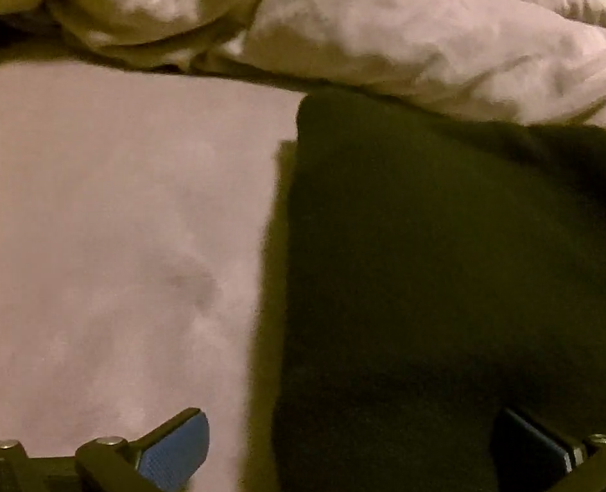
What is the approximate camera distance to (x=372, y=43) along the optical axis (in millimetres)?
395

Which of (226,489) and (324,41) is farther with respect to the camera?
(324,41)

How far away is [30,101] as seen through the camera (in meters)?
0.350

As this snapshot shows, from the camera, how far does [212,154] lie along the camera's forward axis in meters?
0.325

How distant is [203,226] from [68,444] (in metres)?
0.142

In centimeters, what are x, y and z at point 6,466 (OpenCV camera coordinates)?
(-6.3, 4.3, 7.7)

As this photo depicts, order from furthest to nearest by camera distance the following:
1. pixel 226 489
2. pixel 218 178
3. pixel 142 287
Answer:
pixel 218 178, pixel 142 287, pixel 226 489

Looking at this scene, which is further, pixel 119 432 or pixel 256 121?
pixel 256 121

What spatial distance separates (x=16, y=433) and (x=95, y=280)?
8.8cm

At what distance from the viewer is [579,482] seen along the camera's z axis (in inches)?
2.74

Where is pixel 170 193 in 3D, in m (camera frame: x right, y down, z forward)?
(-0.081, -0.033, 0.285)

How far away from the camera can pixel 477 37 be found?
1.328ft

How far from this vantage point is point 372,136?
9.07 inches

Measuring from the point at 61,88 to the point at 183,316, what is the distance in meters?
0.280

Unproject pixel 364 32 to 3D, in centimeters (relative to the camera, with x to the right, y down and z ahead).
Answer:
(5.0, -19.1, 39.3)

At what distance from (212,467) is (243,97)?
0.314 metres

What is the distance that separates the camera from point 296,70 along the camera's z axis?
424 mm

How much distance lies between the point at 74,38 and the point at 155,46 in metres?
0.101

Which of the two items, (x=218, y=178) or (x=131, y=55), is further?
(x=131, y=55)

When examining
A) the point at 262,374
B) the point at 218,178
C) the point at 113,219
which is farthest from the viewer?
the point at 218,178

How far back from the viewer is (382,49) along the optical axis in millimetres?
396

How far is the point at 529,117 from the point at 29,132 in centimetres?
44.0

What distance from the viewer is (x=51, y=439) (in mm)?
160
